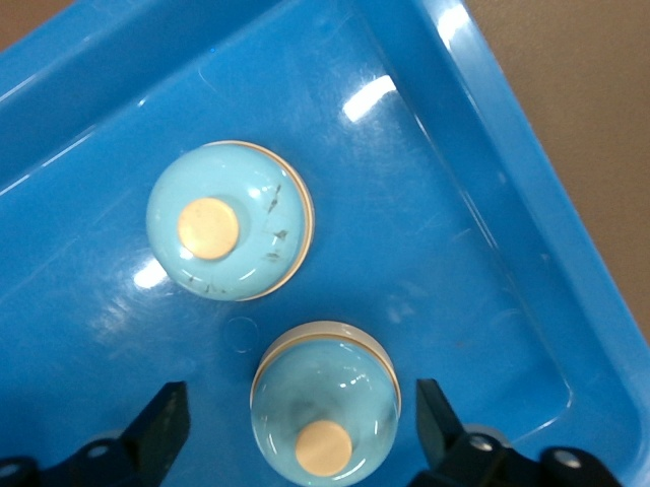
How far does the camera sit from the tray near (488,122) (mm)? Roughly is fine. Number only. 138
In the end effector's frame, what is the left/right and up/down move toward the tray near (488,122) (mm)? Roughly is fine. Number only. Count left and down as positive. -67, -105
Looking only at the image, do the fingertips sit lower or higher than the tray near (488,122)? lower
